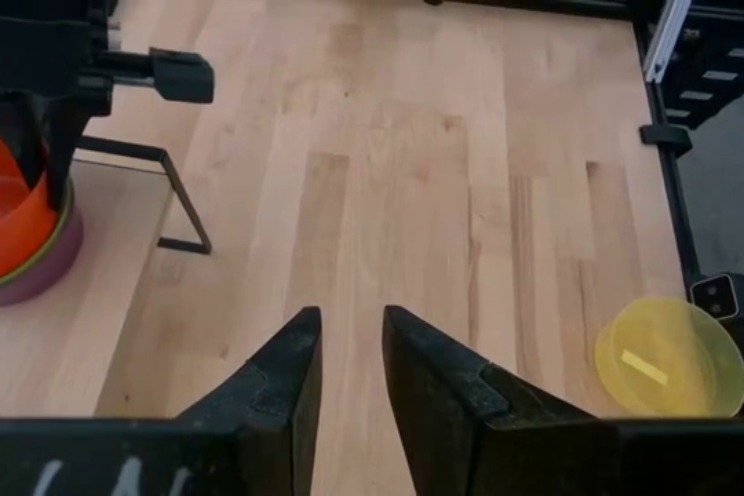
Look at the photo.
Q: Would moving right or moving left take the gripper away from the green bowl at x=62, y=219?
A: Right.
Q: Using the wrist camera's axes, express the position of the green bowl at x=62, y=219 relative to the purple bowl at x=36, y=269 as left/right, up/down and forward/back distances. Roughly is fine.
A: Right: 13 millimeters, up: 31 millimeters, forward: 6 millimeters.
